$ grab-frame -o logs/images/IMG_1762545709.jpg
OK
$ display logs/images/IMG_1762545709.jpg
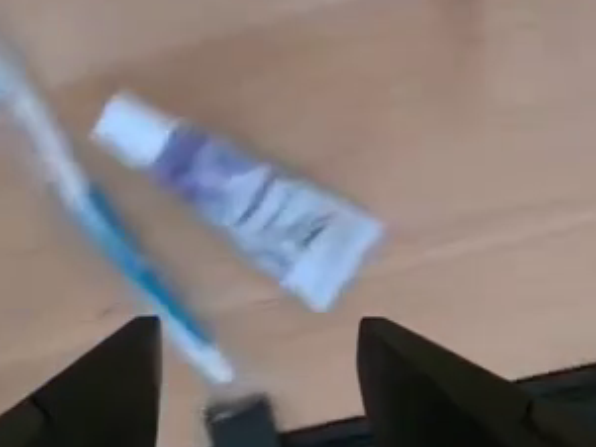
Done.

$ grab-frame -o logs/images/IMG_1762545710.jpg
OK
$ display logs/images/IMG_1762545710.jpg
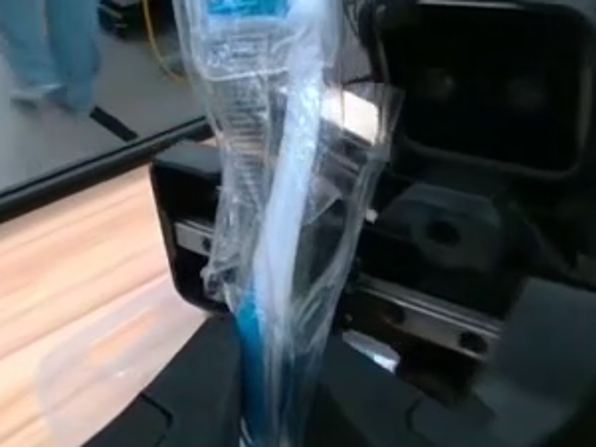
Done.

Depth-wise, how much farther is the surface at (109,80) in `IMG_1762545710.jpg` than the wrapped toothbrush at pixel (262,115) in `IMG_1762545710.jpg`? 101.7 inches.
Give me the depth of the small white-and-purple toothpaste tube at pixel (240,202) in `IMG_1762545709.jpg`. 8.7 inches.
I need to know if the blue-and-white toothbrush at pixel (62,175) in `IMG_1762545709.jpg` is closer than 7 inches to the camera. No.
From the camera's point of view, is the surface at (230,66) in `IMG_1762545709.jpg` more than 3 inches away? Yes.
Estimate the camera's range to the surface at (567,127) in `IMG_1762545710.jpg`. 5.6 inches.
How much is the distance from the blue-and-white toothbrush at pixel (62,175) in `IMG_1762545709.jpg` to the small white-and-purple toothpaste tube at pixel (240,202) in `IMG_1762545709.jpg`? 2.5 inches.
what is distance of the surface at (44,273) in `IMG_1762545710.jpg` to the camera 18.7 inches.
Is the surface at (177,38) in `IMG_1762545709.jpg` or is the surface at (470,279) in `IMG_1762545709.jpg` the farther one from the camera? The surface at (470,279) in `IMG_1762545709.jpg`.
